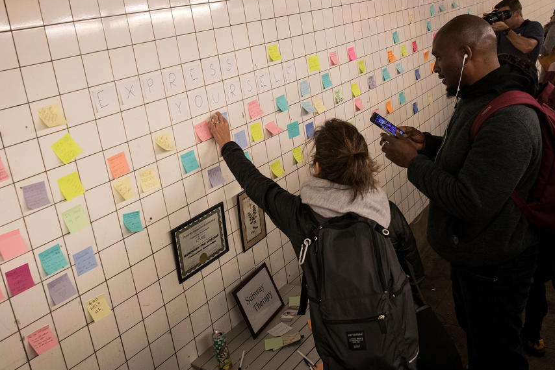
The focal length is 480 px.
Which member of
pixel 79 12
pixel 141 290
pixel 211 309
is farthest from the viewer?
pixel 211 309

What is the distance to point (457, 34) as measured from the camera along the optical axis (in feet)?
7.08

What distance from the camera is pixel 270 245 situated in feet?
9.20

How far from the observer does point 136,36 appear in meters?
1.92

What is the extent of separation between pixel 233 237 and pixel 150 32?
43.8 inches

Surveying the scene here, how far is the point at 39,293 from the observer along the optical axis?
169cm

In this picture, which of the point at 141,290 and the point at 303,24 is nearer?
the point at 141,290

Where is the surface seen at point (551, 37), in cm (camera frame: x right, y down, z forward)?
(303, -163, 529)

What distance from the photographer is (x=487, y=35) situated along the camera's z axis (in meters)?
2.15

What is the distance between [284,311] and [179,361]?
2.26 feet

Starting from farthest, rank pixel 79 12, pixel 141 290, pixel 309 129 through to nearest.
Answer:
1. pixel 309 129
2. pixel 141 290
3. pixel 79 12

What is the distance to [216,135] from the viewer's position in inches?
89.3

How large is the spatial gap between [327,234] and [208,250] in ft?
2.64

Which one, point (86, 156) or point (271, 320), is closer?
point (86, 156)

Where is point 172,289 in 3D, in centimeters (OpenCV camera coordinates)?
(-49, 48, 221)

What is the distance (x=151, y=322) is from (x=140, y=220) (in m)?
0.47

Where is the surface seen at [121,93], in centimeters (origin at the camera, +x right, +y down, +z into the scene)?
(-62, -37, 188)

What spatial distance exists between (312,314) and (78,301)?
90cm

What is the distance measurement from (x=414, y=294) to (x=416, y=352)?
260 millimetres

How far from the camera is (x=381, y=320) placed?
1.77 metres

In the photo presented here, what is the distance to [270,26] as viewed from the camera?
2.59 meters

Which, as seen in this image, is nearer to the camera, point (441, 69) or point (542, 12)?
point (441, 69)

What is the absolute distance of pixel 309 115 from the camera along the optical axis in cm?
296
